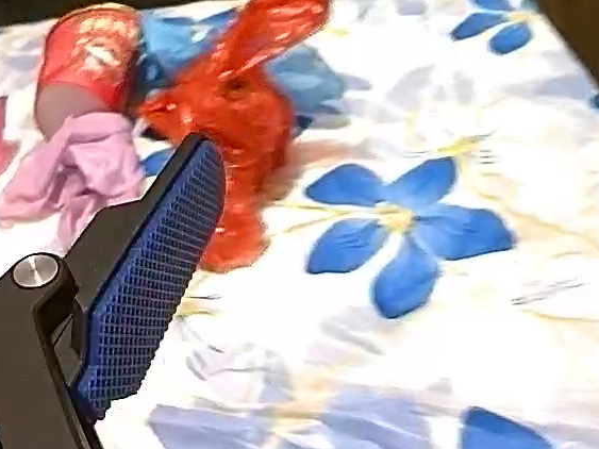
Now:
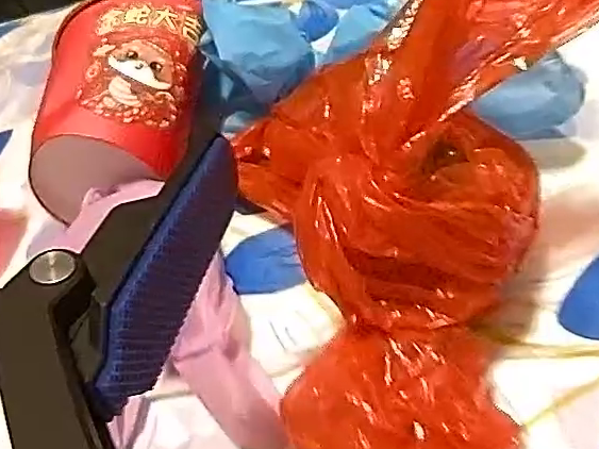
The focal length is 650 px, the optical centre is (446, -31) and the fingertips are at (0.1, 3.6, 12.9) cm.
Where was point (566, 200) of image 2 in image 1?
[326, 142]
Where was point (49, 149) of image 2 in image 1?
[49, 90]
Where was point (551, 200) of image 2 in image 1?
[316, 140]
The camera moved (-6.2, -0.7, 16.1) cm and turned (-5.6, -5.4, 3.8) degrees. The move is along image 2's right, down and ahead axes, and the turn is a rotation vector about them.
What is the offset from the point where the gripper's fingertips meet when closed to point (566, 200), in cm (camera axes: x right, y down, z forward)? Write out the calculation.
In image 1: (326, 142)
Lens distortion: too large to triangulate
Depth ~ 18.7 cm
Right of the camera ~ 3.7 cm
Down from the camera ~ 7.0 cm
Offset = (right, down, depth) - fingertips = (3.7, 7.0, 18.7) - (0.1, 3.6, 12.9) = (3.6, 3.4, 5.8) cm
Between the fingers? no
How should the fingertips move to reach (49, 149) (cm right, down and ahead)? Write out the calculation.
In image 1: (49, 90)
Lens distortion: too large to triangulate
Depth ~ 17.2 cm
Right of the camera ~ -12.6 cm
Down from the camera ~ 5.7 cm
Offset = (right, down, depth) - fingertips = (-12.6, 5.7, 17.2) - (0.1, 3.6, 12.9) = (-12.7, 2.1, 4.3) cm
Between the fingers? no
